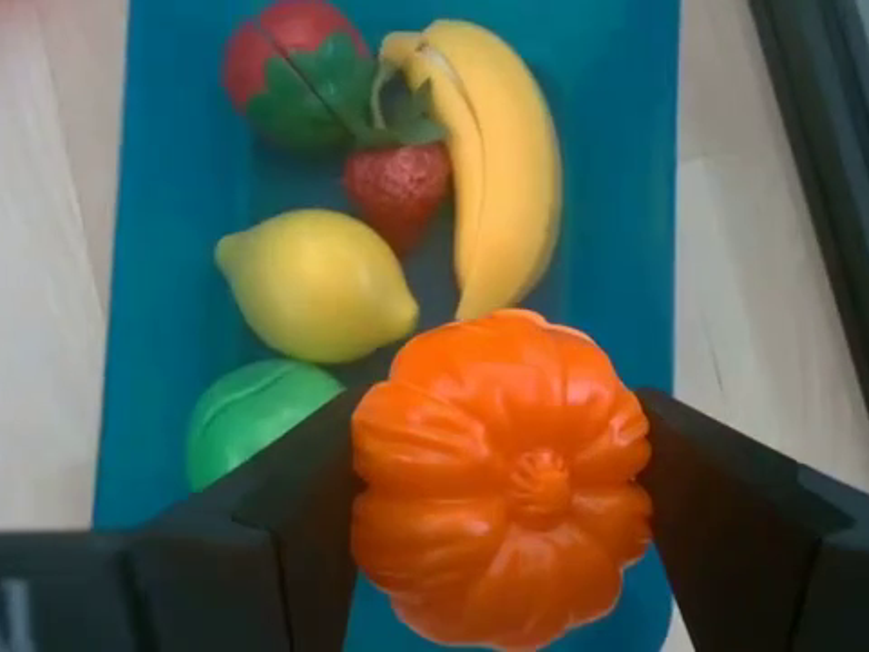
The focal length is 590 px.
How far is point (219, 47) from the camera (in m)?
0.170
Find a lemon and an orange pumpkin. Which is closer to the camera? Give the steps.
Lemon: at (312, 270), depth ≈ 15.5 cm
Orange pumpkin: at (500, 533), depth ≈ 8.1 cm
Depths: 8.1 < 15.5
Closer to the camera: orange pumpkin
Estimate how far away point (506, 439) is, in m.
0.083
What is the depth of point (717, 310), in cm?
20.0
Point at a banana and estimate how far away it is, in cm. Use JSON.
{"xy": [493, 111], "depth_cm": 16.6}
